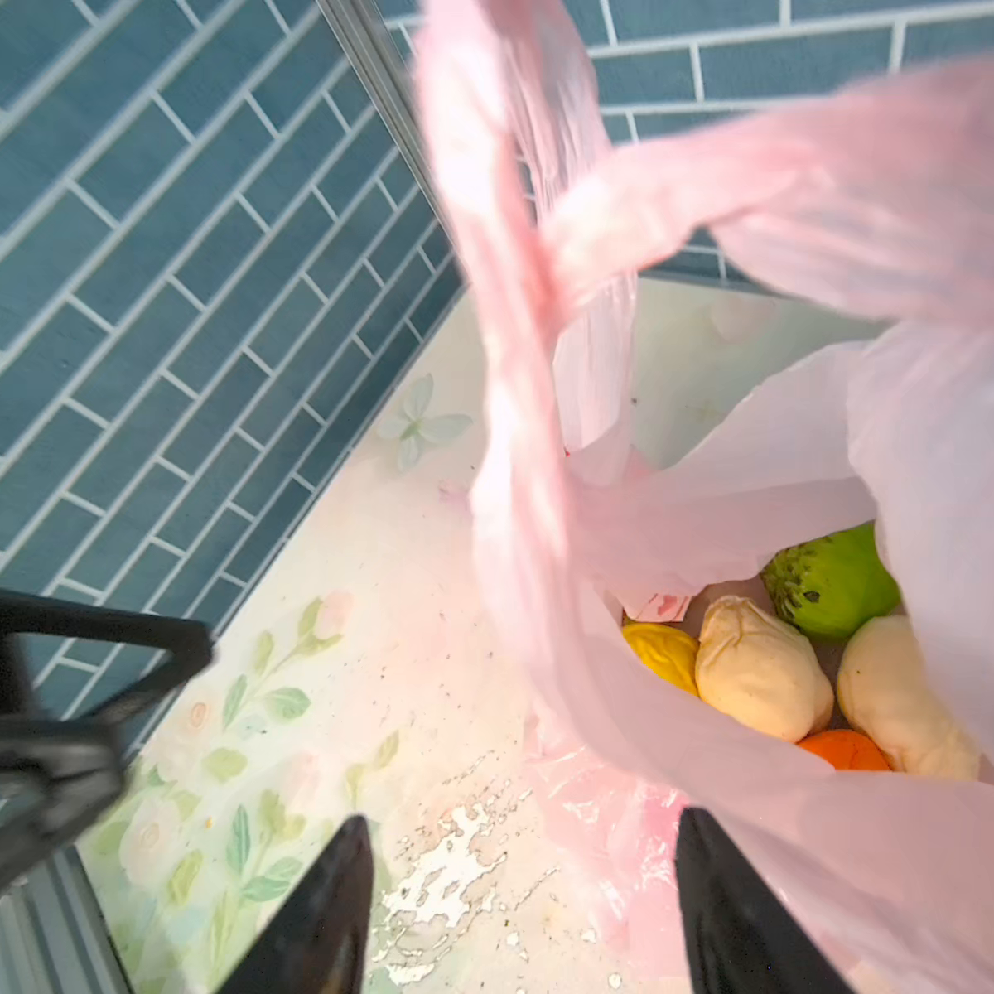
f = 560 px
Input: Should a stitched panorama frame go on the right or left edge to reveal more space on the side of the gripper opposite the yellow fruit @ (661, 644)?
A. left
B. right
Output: A.
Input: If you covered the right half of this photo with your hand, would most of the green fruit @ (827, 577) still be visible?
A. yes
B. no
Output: B.
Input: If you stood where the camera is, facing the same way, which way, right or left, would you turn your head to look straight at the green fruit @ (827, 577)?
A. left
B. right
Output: B.
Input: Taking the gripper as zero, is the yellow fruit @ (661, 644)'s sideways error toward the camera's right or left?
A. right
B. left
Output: A.
